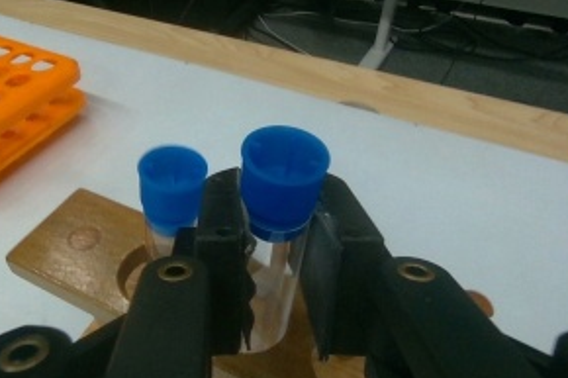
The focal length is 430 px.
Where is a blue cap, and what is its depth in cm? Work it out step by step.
Position in the image: (173, 165)
Endpoints: (159, 232), (176, 146)
Apparent size = √((176 - 159)² + (232 - 146)²) = 88 px
Actual size ≈ 1.8 cm
Distance from the camera = focal length · actual size / apparent size = 430 · 1.8 / 88 = 8.8 cm
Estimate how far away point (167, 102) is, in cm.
33.8
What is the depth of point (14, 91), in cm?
26.7
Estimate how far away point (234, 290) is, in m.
0.075
